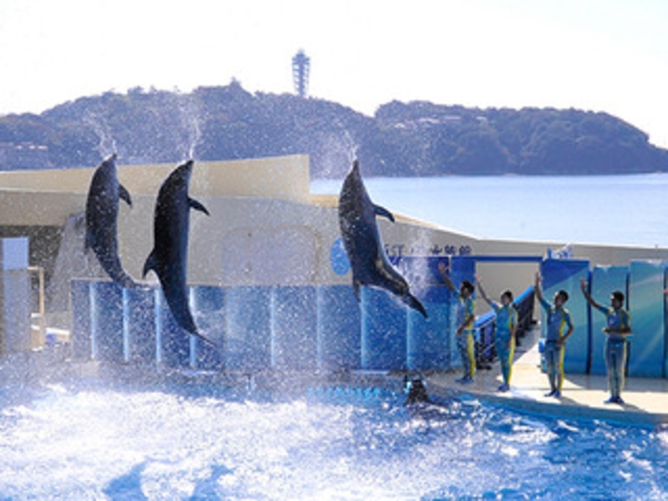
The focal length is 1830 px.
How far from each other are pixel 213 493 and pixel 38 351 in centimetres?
718

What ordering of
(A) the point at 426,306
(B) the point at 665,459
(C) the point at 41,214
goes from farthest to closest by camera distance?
(C) the point at 41,214 > (A) the point at 426,306 > (B) the point at 665,459

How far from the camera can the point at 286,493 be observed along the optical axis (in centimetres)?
1287

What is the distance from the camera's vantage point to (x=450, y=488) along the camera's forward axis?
42.7 feet

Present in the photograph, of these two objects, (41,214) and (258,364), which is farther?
(41,214)

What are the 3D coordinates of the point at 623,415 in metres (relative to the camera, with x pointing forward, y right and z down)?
(15.95, 2.52, 1.44)

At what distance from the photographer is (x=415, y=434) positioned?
15.6 m

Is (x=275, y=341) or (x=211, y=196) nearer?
(x=275, y=341)

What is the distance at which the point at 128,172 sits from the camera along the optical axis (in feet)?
95.0

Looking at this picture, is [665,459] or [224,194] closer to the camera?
[665,459]

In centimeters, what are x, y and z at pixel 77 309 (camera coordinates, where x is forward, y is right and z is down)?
(2049, -287, 66)

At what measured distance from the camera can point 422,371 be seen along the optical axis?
1882 cm

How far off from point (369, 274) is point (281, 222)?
42.8ft

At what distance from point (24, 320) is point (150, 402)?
8.89 ft

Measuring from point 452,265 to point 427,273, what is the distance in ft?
0.96

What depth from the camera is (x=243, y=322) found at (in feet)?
62.3

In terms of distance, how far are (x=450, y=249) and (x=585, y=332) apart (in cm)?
1000

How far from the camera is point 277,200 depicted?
1093 inches

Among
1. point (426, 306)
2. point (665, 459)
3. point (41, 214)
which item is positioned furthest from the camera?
point (41, 214)

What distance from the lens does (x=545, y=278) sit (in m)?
19.0

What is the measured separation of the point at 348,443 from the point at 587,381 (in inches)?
158

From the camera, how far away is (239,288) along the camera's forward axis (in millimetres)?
18968

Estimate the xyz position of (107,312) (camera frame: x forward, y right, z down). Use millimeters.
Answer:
(20189, -2502, 682)
